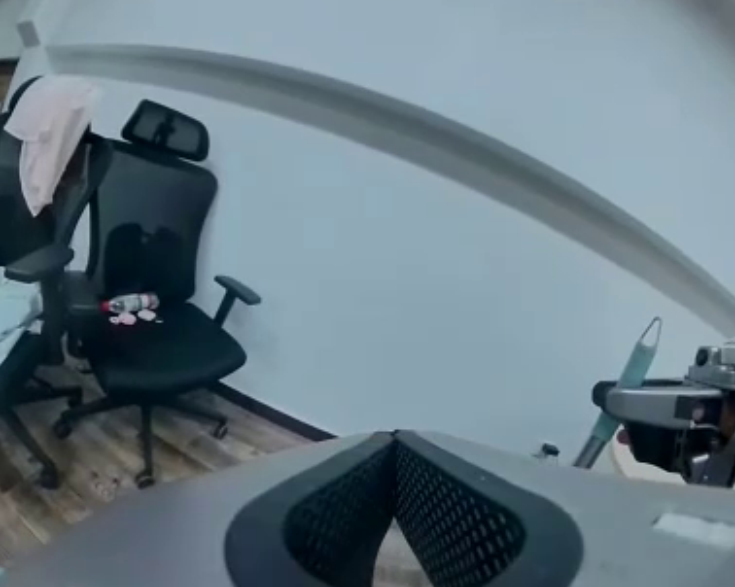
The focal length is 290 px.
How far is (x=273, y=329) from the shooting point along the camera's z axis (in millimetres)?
1284

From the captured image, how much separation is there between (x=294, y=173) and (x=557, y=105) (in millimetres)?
1047

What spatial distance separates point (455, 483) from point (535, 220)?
121.4 centimetres

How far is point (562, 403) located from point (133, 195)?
1982 millimetres

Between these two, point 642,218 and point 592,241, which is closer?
point 642,218

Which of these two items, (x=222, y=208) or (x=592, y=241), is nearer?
(x=592, y=241)

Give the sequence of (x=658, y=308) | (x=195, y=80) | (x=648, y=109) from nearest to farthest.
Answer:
(x=648, y=109) → (x=658, y=308) → (x=195, y=80)

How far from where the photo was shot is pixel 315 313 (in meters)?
1.241

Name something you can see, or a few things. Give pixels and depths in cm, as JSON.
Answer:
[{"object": "white wall", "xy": [512, 172], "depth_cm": 102.3}]

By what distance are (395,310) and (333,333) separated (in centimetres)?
28.4

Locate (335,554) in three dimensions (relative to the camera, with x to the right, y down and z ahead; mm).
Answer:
(-11, 75, 69)

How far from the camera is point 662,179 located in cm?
79.5

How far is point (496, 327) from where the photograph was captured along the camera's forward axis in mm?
1143

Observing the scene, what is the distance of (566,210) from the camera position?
3.335 ft

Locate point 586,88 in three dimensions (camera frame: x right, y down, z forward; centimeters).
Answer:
(80.3, -76.9, 78.4)

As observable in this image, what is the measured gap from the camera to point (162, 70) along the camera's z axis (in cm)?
113.7

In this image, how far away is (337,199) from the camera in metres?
1.141

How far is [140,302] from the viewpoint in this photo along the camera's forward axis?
993 mm
